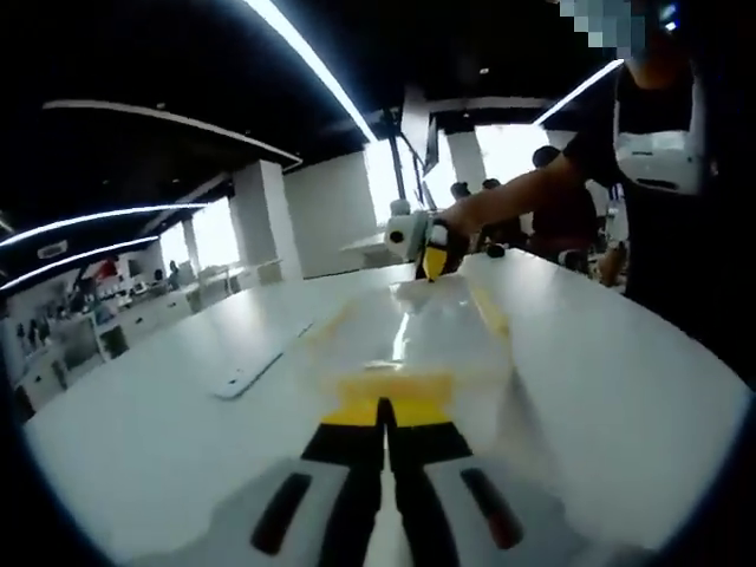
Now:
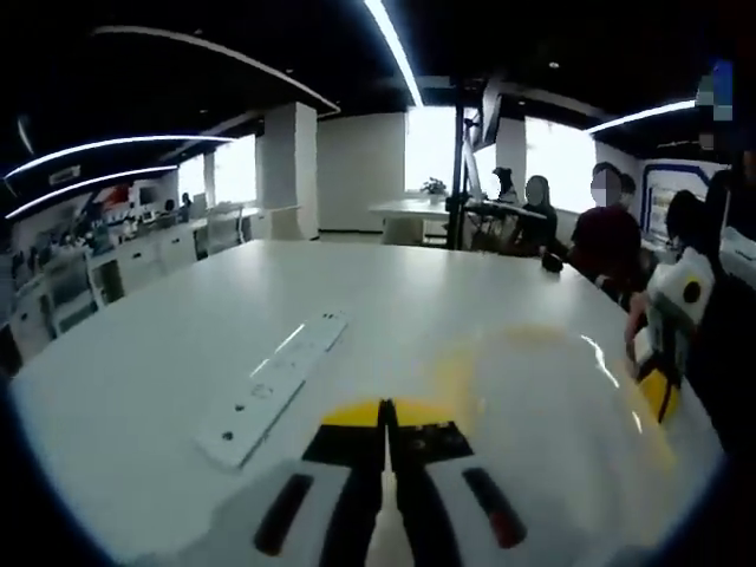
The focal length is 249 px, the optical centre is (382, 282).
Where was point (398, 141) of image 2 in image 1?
[361, 179]
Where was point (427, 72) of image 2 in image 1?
[373, 108]
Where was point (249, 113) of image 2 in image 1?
[218, 178]
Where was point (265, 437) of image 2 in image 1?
[256, 380]
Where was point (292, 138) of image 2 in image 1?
[262, 196]
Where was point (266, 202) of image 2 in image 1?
[249, 260]
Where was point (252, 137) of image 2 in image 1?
[224, 200]
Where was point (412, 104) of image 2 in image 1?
[367, 141]
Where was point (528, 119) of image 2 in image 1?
[478, 128]
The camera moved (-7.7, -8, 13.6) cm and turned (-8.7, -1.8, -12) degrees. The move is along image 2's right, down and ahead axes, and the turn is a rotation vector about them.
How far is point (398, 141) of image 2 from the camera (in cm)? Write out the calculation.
Same point in image 1: (361, 179)
Lens distortion: too large to triangulate
Depth by eye ≈ 441.2 cm
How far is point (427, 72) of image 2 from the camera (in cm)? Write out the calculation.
Same point in image 1: (373, 108)
Lens distortion: too large to triangulate
Depth by eye ≈ 275.6 cm
